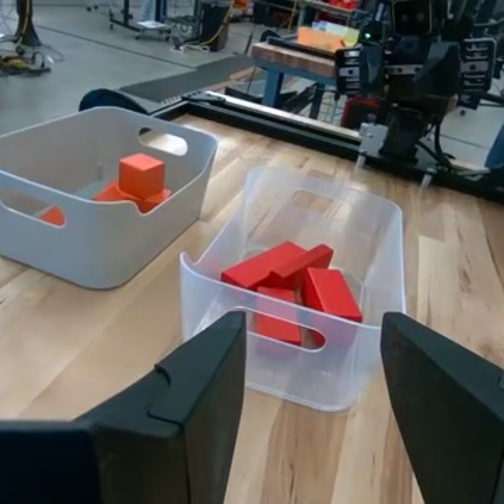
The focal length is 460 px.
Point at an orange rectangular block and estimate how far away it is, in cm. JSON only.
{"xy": [284, 333], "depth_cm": 29.9}
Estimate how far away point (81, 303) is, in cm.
33.8
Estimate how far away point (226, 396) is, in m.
0.078
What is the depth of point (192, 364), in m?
0.076
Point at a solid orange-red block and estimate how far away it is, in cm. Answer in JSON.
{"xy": [142, 168], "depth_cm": 41.1}
